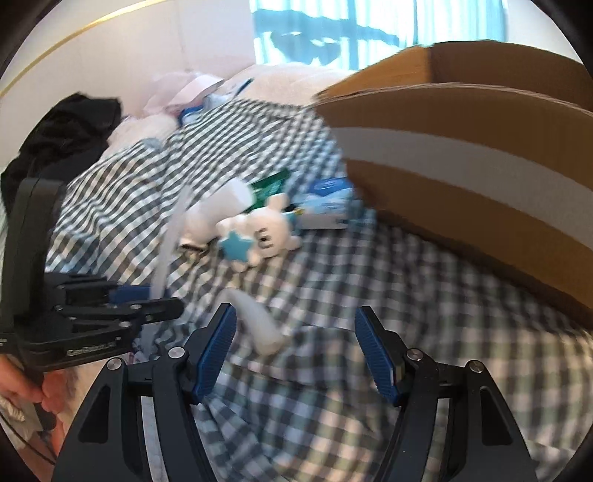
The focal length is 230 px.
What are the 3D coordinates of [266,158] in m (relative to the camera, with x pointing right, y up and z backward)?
(-0.045, 0.139, -0.330)

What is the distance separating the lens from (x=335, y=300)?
6.78 inches

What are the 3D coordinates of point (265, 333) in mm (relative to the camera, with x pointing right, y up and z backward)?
(-21, -57, -147)

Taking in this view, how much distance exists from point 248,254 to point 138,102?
72.6 cm

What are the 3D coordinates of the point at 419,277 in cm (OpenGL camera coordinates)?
(9.9, -2.2, -16.4)

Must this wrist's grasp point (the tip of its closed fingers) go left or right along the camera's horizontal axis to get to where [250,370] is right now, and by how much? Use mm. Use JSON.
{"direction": "left", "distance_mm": 35}

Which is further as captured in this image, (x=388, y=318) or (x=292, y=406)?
(x=388, y=318)

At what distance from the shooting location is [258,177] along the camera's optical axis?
30.3 cm

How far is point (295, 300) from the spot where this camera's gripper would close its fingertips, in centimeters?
5.4

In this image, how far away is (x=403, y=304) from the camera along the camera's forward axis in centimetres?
15.5

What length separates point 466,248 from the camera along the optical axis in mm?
134

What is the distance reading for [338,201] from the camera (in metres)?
0.211

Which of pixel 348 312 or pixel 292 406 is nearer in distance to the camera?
pixel 292 406

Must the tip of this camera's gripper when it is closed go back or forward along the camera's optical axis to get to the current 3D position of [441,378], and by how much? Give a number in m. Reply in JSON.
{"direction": "back", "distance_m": 0.067}

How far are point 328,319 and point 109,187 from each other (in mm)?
332

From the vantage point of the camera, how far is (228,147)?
13.94 inches

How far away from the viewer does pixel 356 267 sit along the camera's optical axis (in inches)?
7.30

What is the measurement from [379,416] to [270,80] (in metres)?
0.674

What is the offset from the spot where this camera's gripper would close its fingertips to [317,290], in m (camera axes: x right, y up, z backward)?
(0.016, 0.003, -0.053)

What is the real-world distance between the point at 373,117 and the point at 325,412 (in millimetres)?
188

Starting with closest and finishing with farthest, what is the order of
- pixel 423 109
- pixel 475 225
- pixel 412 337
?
1. pixel 423 109
2. pixel 475 225
3. pixel 412 337

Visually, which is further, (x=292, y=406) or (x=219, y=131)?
(x=219, y=131)

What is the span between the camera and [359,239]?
0.206 metres

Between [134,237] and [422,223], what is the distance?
0.980 ft

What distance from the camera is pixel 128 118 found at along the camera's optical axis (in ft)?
1.420

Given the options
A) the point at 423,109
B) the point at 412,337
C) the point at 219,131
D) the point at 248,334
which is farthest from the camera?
the point at 219,131

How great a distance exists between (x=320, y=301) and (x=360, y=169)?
0.109 m
